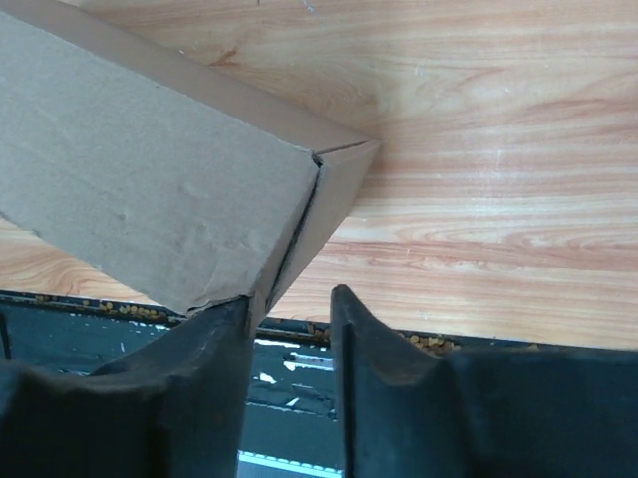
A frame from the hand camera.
Measured point to point, the box at <110, 169> and the spot at <375, 346> are 0.10 meters apart.
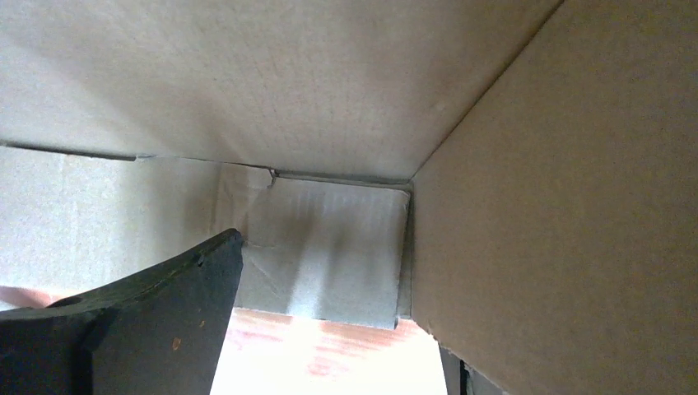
Measured point to point, the spot at <364, 148> and the spot at <545, 130> are 0.07 meters apart.
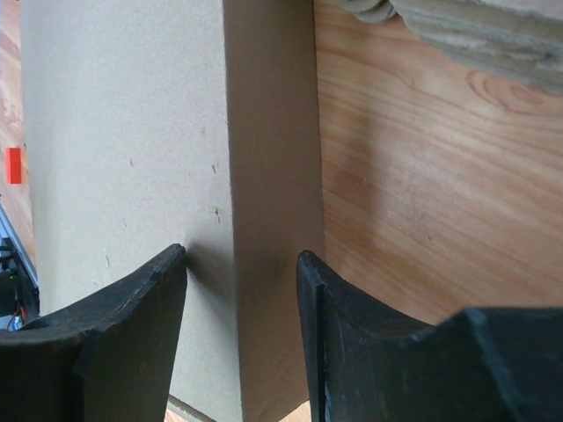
Measured point to point, the box at <125, 132> and the spot at <319, 32> are 0.10 meters apart.
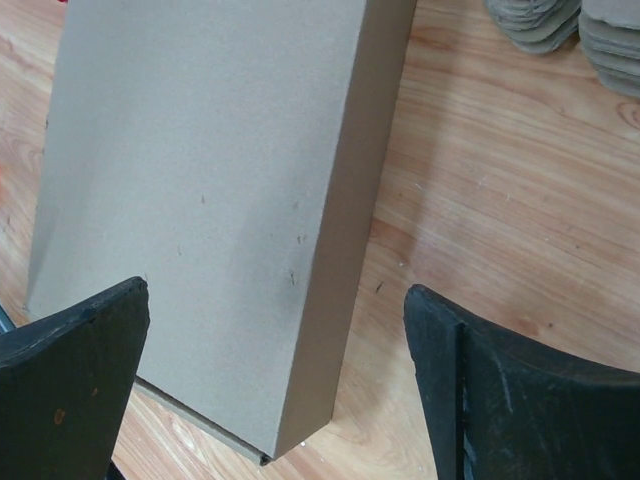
Measured point to point, the box at <203, 191> and the spot at <492, 391> are 0.16 meters apart.
